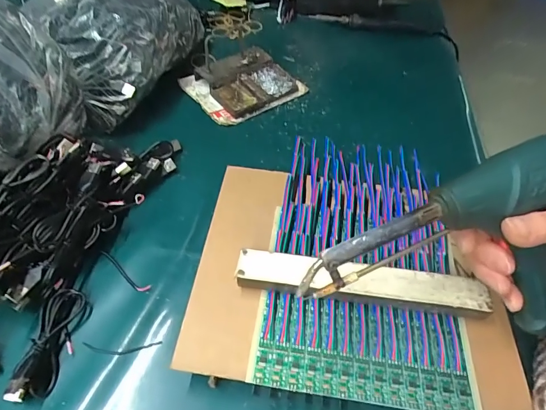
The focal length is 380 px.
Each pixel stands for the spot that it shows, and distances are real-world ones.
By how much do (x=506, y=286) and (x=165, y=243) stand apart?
0.296 metres

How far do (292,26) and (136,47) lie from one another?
31.2cm

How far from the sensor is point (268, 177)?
39.7 centimetres

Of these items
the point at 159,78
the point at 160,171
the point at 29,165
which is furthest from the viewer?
the point at 159,78

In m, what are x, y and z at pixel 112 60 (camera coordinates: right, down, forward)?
(-0.183, -0.165, 0.430)

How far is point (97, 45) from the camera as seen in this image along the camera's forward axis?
42.5 cm

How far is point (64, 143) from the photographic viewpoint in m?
0.350

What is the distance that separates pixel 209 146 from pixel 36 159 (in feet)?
0.624

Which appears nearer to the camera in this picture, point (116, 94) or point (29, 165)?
point (29, 165)

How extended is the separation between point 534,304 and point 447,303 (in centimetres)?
5.8

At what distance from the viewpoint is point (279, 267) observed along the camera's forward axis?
0.993 ft

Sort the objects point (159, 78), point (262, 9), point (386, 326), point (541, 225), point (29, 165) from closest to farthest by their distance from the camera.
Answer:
point (541, 225) → point (386, 326) → point (29, 165) → point (159, 78) → point (262, 9)

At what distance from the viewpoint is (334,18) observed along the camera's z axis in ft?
2.125

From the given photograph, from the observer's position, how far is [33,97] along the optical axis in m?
0.321

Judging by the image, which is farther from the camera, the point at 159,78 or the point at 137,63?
the point at 159,78

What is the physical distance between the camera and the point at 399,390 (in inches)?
10.59

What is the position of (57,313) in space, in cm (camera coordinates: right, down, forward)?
(-18.3, 9.2, 31.9)

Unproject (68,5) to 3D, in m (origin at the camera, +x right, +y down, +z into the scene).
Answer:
(-0.236, -0.230, 0.435)

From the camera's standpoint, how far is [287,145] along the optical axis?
47.7cm

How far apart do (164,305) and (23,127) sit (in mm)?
195

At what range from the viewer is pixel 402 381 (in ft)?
0.895

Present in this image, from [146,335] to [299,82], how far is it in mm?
393

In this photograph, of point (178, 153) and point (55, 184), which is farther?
point (178, 153)
